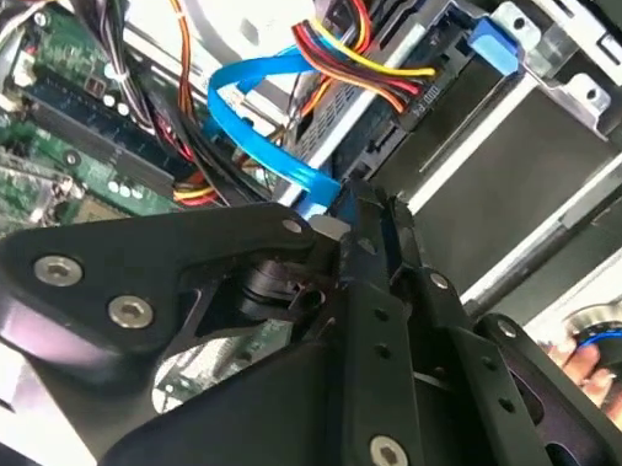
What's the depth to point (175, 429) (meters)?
0.062
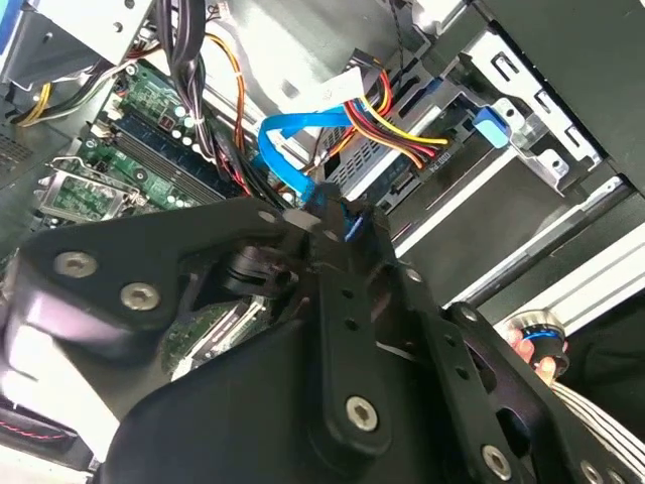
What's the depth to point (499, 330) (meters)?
0.460
